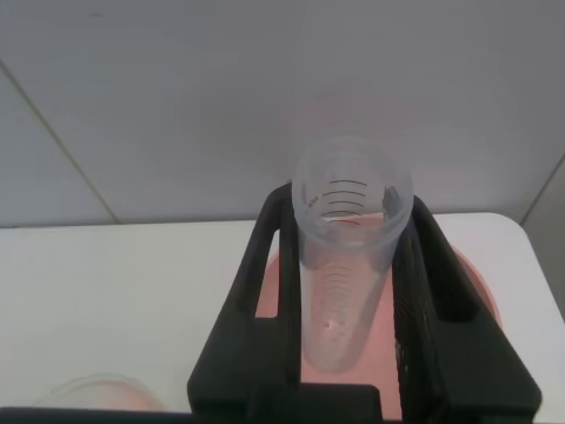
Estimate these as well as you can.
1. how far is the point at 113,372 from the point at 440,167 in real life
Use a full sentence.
Measured point to point, the point at 440,167 and the point at 113,372 are 30 cm apart.
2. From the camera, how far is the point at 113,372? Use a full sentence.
Seen from the camera, the point at 113,372 lies at a depth of 29 cm.
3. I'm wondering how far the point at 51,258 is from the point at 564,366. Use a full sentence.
The Euclidean distance from the point at 564,366 to the point at 51,258 measures 43 cm.
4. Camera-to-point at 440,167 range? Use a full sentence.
The point at 440,167 lies at roughly 31 cm from the camera.
